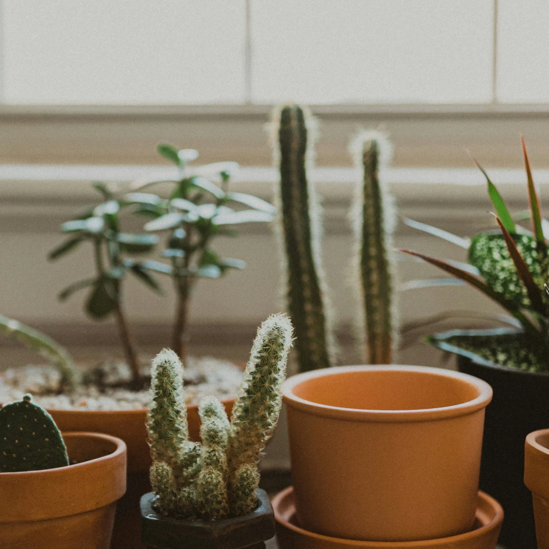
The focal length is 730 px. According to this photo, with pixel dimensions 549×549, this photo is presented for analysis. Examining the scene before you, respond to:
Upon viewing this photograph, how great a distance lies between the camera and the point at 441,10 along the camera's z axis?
1.18 m

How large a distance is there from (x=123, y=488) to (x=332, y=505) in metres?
0.18

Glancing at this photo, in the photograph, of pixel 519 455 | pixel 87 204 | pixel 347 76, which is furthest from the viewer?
pixel 347 76

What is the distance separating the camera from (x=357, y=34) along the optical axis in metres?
1.20

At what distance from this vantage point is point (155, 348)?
3.53ft

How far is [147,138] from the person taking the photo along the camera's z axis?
1.19 m

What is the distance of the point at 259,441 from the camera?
0.57 m

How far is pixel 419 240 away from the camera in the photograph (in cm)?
98

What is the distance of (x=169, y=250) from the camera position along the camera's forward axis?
2.77 feet

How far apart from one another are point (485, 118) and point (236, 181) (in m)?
0.41

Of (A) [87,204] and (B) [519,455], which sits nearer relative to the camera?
(B) [519,455]

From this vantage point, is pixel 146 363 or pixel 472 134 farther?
pixel 472 134

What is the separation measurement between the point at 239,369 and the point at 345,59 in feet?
1.91

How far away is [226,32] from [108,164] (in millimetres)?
287

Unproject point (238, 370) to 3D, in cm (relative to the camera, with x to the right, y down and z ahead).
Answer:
(-4, 12, 89)

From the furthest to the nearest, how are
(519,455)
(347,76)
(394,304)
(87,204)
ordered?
(347,76) > (87,204) > (394,304) > (519,455)

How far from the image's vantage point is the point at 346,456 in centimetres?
59

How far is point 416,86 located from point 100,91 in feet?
1.71

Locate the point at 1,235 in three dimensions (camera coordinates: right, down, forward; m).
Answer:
(-0.37, -0.05, 1.04)

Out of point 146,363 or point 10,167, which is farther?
point 10,167

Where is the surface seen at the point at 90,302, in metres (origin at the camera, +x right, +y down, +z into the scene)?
(-0.22, 0.04, 0.91)

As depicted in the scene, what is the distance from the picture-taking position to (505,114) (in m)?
1.12

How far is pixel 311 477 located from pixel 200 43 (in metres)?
0.84
